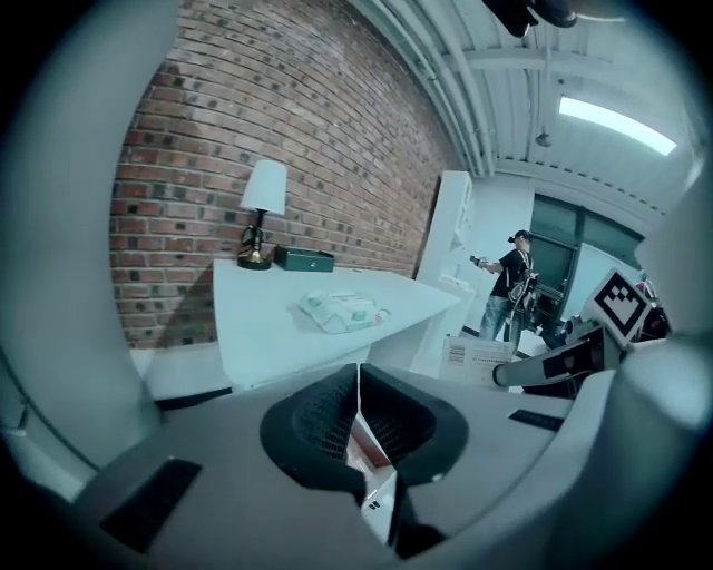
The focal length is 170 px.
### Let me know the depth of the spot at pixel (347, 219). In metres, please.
About 1.017 metres.

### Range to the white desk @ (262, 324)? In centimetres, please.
About 28.5 centimetres.

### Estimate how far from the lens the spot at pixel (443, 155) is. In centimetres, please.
About 168.5 centimetres.

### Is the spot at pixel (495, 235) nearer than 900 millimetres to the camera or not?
Nope.

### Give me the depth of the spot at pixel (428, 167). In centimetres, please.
About 150.2 centimetres.

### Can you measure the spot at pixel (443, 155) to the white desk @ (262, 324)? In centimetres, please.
About 253.3 centimetres.

